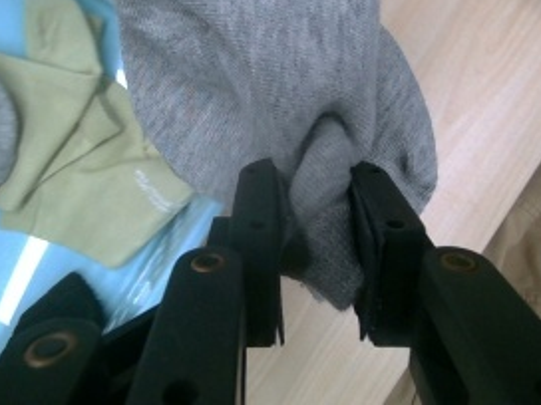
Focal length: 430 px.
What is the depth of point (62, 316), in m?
0.234
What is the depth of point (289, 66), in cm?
9.7
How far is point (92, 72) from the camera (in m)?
0.215
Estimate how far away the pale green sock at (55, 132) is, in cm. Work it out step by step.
Physical size ≈ 11.8 cm
Edge pixels: (16, 58), (124, 262)
Size in pixels = sqrt((124 - 16)^2 + (262 - 58)^2) = 231 px
Depth = focal length * physical size / size in pixels = 430 * 11.8 / 231 = 22.0 cm
